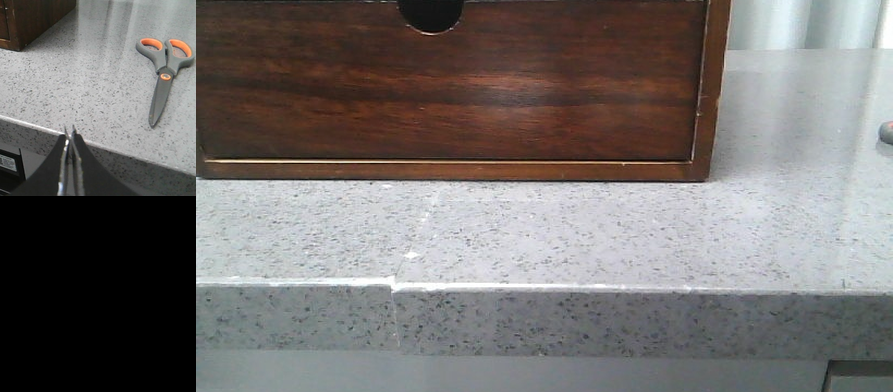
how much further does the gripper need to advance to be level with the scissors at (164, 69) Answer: 14.6 centimeters
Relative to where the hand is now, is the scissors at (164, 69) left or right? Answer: right
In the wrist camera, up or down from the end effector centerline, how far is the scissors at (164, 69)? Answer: up 1.1 centimeters
